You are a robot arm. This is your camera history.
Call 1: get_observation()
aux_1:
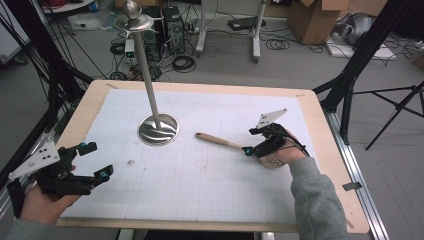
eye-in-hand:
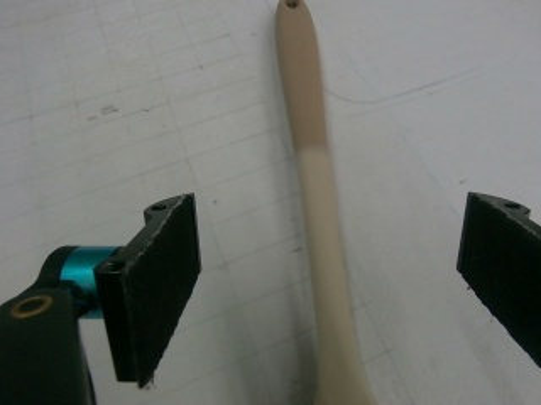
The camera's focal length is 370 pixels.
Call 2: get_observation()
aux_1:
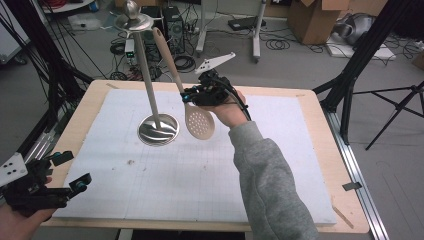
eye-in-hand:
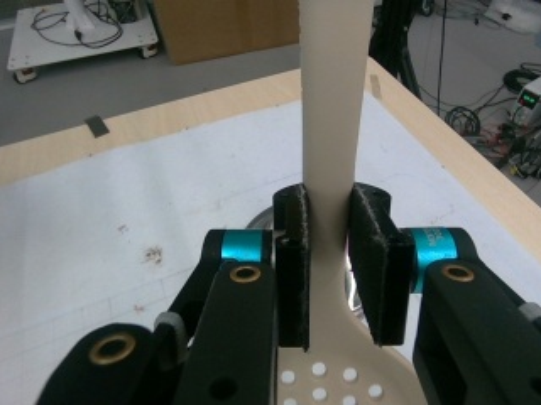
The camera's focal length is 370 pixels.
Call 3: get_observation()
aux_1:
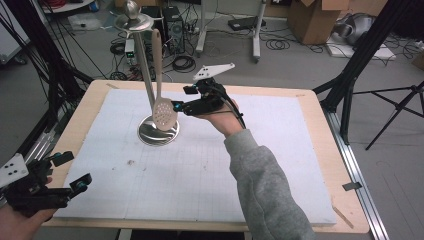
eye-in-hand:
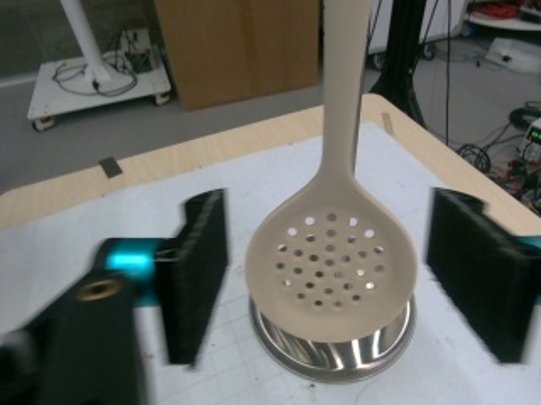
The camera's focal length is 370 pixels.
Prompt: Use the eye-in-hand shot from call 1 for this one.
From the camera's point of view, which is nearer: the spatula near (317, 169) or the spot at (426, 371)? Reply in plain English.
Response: It looks like the spot at (426, 371) is nearer.

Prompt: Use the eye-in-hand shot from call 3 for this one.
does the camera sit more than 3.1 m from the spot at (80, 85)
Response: no

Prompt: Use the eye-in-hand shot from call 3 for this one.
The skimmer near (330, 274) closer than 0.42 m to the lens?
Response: yes

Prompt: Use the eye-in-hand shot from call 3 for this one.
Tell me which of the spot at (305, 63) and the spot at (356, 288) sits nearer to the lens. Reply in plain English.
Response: It's the spot at (356, 288).

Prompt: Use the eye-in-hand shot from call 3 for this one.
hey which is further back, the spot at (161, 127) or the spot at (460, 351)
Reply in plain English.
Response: I'd go with the spot at (161, 127).

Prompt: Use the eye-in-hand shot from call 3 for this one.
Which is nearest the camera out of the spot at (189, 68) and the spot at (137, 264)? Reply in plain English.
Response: Looks like the spot at (137, 264).

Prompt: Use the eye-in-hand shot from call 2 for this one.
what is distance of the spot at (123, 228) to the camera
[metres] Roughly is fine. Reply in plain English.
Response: It's 0.39 m away.

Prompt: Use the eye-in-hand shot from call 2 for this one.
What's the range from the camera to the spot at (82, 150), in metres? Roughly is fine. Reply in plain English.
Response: Somewhere near 0.50 m.

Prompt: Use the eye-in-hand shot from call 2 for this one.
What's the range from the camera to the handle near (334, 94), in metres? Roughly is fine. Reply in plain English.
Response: I'd estimate 0.09 m.

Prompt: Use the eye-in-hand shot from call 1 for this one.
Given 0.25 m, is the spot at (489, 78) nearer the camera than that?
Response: yes

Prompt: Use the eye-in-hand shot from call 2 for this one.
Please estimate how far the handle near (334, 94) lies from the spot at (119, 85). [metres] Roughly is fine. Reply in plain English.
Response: 1.85 m or so.

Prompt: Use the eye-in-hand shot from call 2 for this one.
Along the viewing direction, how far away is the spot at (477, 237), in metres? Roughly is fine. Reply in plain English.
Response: The spot at (477, 237) sits about 0.36 m away.

